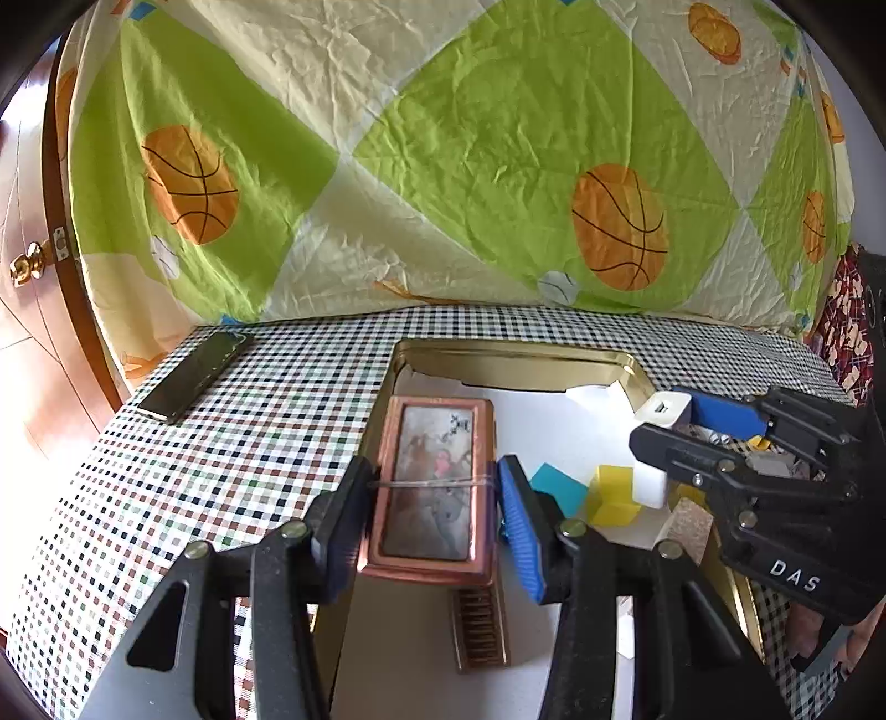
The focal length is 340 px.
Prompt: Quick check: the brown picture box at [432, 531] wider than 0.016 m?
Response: Yes.

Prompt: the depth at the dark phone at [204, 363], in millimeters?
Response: 315 mm.

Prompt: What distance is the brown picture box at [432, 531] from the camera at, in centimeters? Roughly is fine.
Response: 10 cm.

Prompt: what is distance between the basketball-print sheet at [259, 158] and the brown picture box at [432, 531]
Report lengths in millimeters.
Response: 382 mm.

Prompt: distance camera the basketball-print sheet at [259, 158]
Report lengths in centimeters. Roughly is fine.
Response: 27 cm.

